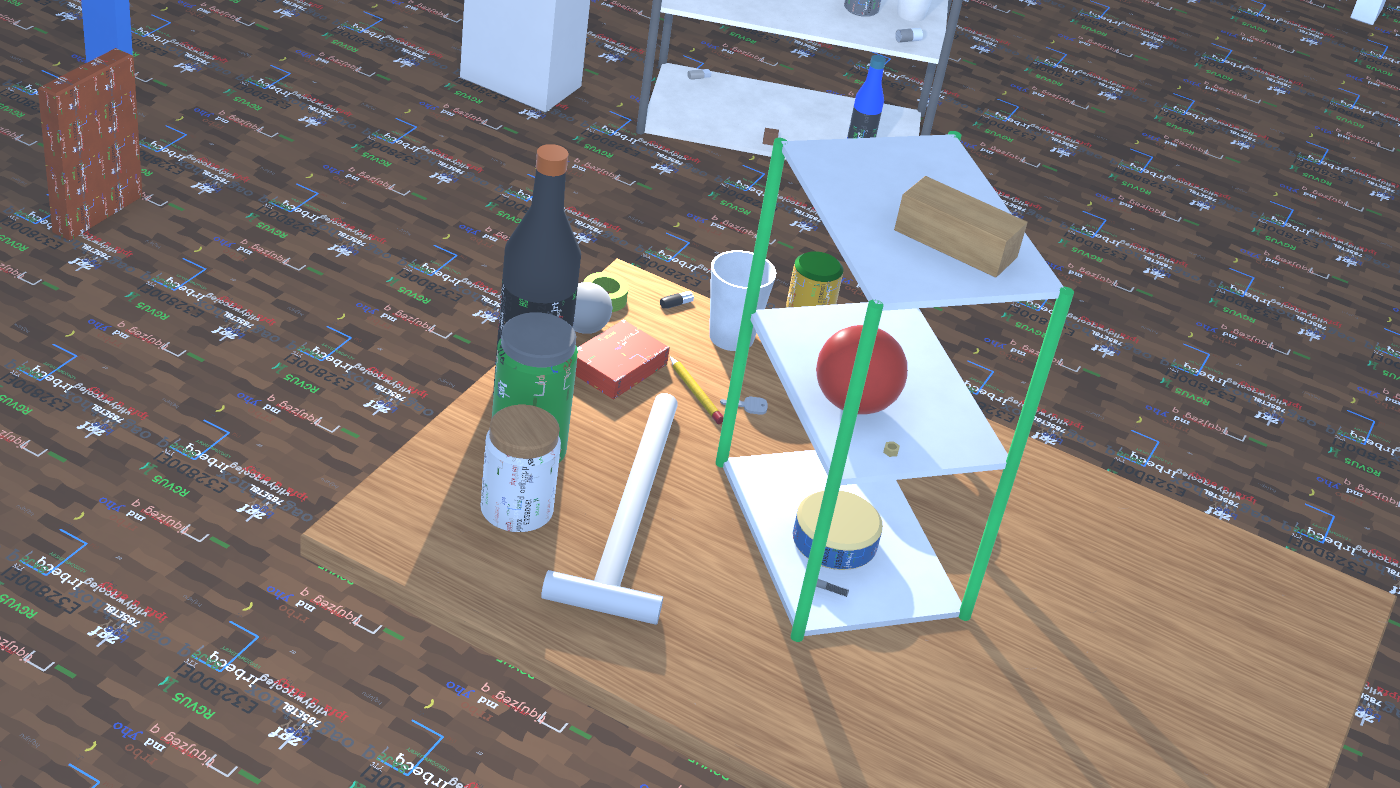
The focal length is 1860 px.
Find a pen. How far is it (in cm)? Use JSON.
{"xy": [697, 391], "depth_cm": 199.5}
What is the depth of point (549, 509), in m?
1.802
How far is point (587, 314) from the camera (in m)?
2.025
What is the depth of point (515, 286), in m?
1.841
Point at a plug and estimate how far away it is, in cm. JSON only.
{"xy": [676, 299], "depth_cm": 211.6}
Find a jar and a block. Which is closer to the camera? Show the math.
Jar: at (520, 468), depth ≈ 174.3 cm
Block: at (960, 226), depth ≈ 154.9 cm
Comparison: 154.9 < 174.3
Closer to the camera: block
